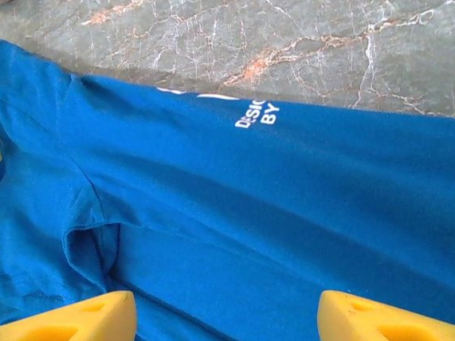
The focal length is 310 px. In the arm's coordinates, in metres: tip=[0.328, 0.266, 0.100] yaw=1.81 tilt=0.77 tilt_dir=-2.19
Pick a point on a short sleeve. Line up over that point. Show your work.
Short sleeve: pixel (39, 239)
Spot straight below the gripper: (297, 274)
Offset right in the image ~ -0.204 m
Offset up in the image ~ 0.012 m
Image right, in the arm's axes = (cos(yaw), sin(yaw)) = (cos(1.81), sin(1.81)) = (-0.237, 0.972)
Image up, in the arm's axes = (-sin(yaw), cos(yaw)) = (-0.972, -0.237)
Move = offset right * image right + offset up * image up = -0.204 * (-0.237, 0.972) + 0.012 * (-0.972, -0.237) = (0.037, -0.201) m
Target = tip + move = (0.328, 0.266) + (0.037, -0.201) = (0.365, 0.065) m
Length of the move = sqrt(0.037**2 + (-0.201)**2) = 0.204 m
Already lined up (within 0.02 m)? 0.204 >= 0.02, so no
